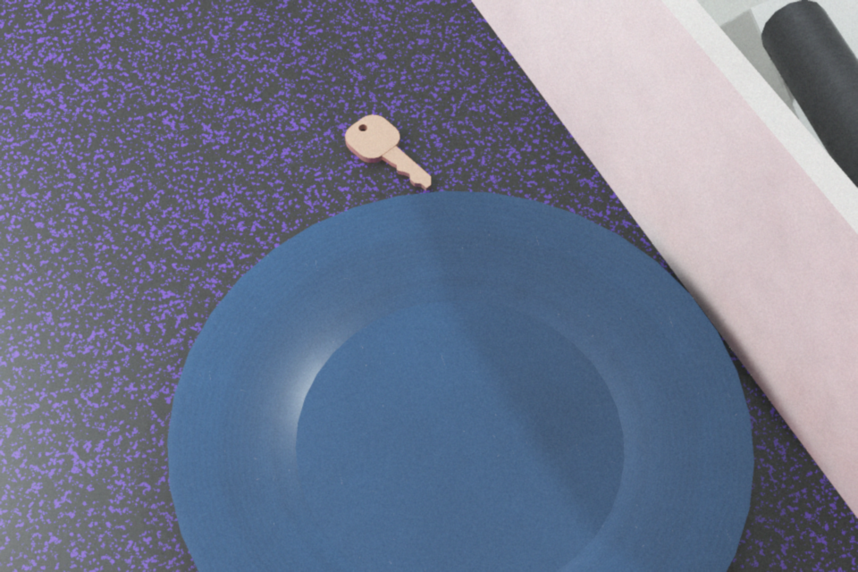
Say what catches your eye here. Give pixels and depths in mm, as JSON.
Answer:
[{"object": "plate", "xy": [459, 402], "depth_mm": 548}]

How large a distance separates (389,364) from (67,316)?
0.428ft

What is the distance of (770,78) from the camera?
579 millimetres

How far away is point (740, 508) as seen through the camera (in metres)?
0.515

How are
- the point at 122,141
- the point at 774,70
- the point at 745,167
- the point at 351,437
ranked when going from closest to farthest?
the point at 745,167 → the point at 351,437 → the point at 774,70 → the point at 122,141

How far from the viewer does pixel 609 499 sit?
528mm

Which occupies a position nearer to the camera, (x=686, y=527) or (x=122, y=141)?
(x=686, y=527)

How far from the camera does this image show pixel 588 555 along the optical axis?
515 millimetres

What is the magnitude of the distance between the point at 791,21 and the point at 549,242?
12.6 centimetres

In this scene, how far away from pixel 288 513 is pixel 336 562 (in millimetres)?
26

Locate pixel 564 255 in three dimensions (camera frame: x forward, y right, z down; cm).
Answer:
(57.5, 5.4, -1.2)

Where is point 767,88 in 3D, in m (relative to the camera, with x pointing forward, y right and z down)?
(0.481, 0.113, -0.066)

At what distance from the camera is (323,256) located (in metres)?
0.572

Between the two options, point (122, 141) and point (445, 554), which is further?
point (122, 141)

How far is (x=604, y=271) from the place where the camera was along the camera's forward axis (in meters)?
0.570

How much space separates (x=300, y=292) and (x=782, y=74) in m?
0.205

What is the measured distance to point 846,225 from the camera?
0.454 metres

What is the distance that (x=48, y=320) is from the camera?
1.871 feet
